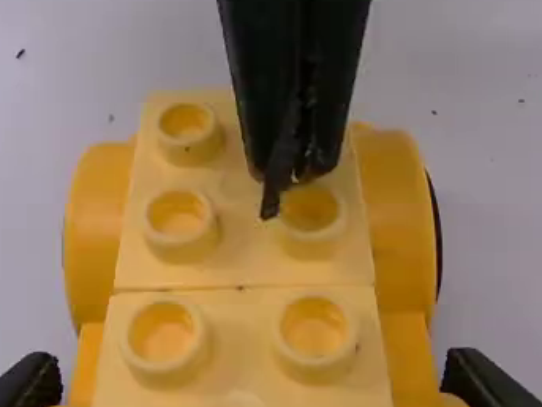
Comparing how far the spot at x=252, y=144 and the spot at x=125, y=89 are from the camera, the nearer is the spot at x=252, y=144.
The photo places the spot at x=5, y=90 at a depth of one hundred sixty-two millimetres.
Measured in 3D, the distance from the spot at x=184, y=319 to the spot at x=514, y=382 is forty-one millimetres.
From where the picture was taken, the spot at x=447, y=321 is about one hundred sixteen millimetres away.
The spot at x=68, y=328 is farther from the camera than the spot at x=184, y=319 by forty-four millimetres.
The z-distance from the camera to the spot at x=514, y=382 is seventy-eight millimetres.
The spot at x=125, y=89 and the spot at x=5, y=90 sit about thirty-three millimetres from each other.
